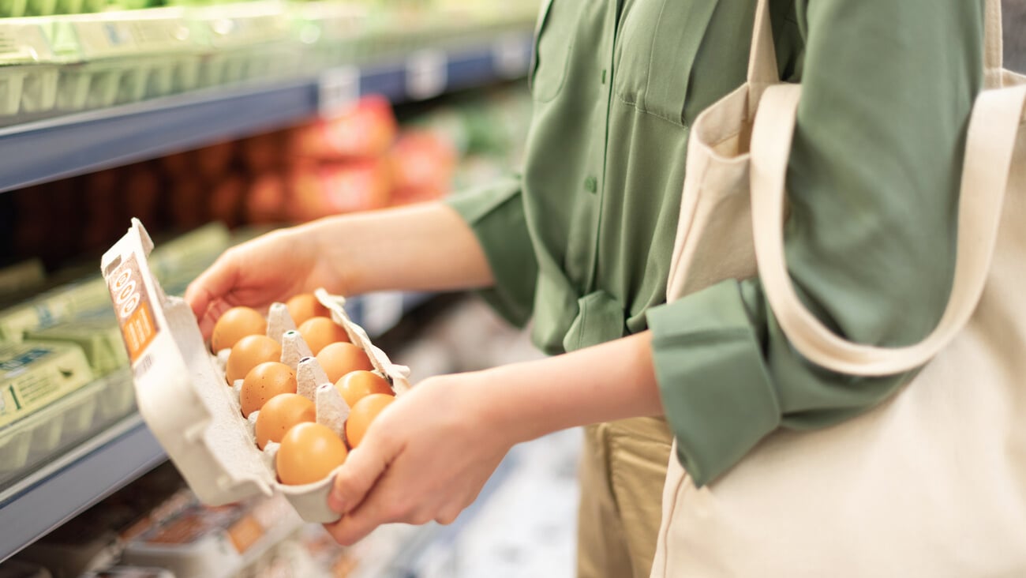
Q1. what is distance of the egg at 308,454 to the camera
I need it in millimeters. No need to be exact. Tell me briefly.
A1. I'd estimate 713 mm.

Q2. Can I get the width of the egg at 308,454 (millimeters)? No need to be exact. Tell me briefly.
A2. 46 mm or so.

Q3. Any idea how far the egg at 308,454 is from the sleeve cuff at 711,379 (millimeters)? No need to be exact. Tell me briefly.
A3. Just about 266 mm.

